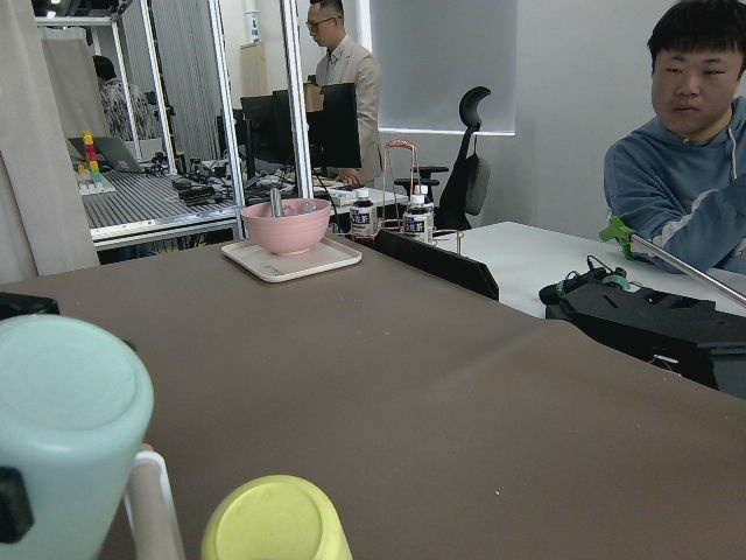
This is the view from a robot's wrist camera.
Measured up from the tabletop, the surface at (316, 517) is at 0.162 meters.
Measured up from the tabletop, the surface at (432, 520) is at 0.000 meters.
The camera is 0.328 meters above the tabletop.
